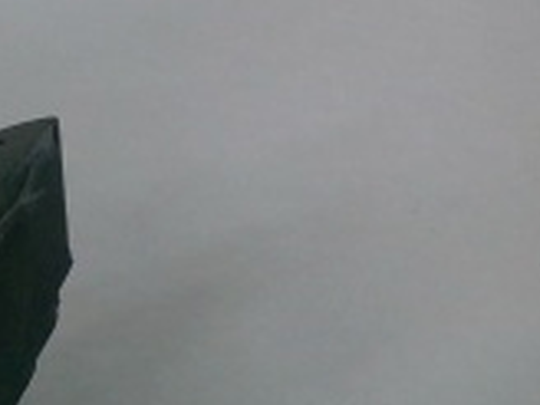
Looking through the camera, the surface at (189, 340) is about 139 mm away.
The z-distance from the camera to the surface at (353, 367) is 146 mm.
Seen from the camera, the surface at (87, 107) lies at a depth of 157 mm.
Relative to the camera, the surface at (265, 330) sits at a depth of 144 mm.
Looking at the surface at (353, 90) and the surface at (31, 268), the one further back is the surface at (353, 90).
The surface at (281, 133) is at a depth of 169 mm.
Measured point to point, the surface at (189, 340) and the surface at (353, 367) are 34 mm apart.
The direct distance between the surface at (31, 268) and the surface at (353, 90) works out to 116 mm.
